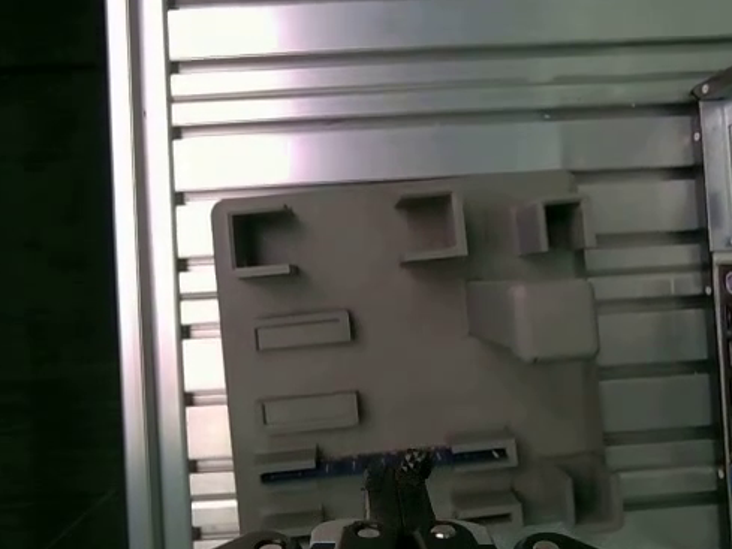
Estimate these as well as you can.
The distance from the camera to the grey plastic tray at x=404, y=313 is 35 centimetres.
From the lens, the surface at x=678, y=292 is about 36 centimetres away.
distance from the grey plastic tray at x=404, y=313 to the thin dark ram stick at x=342, y=465 is roughly 9 centimetres
Taking depth into account, the surface at x=0, y=470 and the surface at x=0, y=525 are 11 centimetres apart.
In the comparison between the surface at x=246, y=39 and the surface at x=0, y=525, the closer to the camera is the surface at x=246, y=39.
The thin dark ram stick at x=342, y=465 has a depth from the camera of 34 centimetres.
The real-world distance between the surface at x=246, y=39 and the surface at x=87, y=174 is approximately 93 centimetres.
